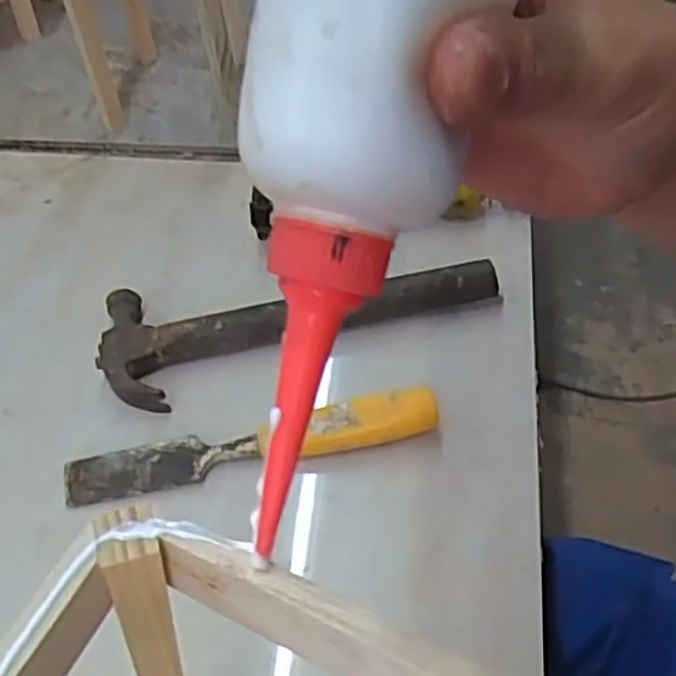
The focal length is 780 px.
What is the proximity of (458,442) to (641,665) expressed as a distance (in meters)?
0.170

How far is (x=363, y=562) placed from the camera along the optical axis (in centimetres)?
44.4

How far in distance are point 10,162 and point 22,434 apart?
0.999 feet

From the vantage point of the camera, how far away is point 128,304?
553 mm

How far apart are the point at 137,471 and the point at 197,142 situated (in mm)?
342

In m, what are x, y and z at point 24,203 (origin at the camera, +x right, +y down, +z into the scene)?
(-0.272, -0.117, 0.655)

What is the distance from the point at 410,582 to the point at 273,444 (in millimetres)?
279

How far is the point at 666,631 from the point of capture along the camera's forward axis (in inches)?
19.86

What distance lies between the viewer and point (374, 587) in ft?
1.437

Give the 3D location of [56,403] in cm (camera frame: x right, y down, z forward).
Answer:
(-19.2, 4.5, 51.8)

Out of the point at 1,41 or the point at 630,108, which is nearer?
the point at 630,108

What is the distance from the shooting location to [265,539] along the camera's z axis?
19.5 centimetres

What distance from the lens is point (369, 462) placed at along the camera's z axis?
478 mm

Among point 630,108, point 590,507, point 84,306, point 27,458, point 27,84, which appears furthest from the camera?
point 590,507

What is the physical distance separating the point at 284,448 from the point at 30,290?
46.2cm

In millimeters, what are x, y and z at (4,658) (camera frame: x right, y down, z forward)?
(-77, 74, 176)

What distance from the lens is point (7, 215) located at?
64.6 centimetres

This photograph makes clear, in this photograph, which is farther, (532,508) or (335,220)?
(532,508)

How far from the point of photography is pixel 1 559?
459 millimetres

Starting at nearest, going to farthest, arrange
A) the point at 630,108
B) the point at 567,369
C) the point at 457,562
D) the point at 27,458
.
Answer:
the point at 630,108 < the point at 457,562 < the point at 27,458 < the point at 567,369

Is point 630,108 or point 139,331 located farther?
point 139,331

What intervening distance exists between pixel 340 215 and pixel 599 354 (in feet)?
4.287

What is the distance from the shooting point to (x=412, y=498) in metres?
0.470
